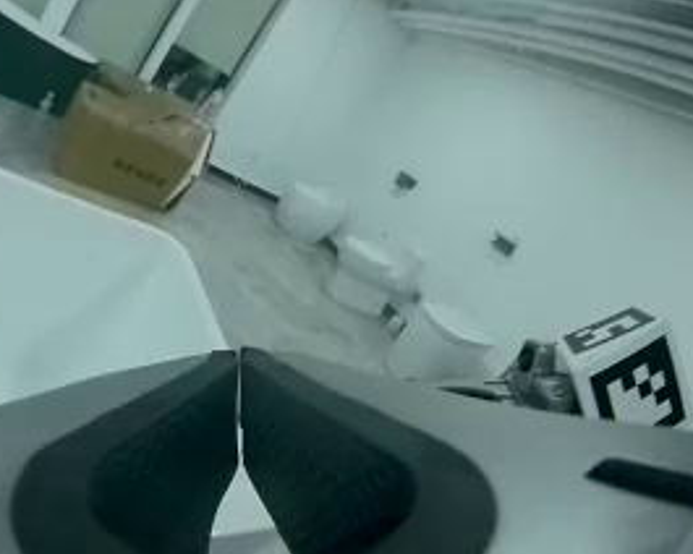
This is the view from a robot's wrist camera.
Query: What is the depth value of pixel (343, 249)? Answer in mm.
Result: 3193 millimetres
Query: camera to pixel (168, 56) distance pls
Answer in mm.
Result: 2980 millimetres
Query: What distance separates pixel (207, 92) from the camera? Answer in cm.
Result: 340.7 centimetres
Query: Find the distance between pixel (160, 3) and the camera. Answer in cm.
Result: 267.3 centimetres
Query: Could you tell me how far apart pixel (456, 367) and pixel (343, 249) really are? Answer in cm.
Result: 117.5 centimetres
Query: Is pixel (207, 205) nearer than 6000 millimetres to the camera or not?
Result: Yes
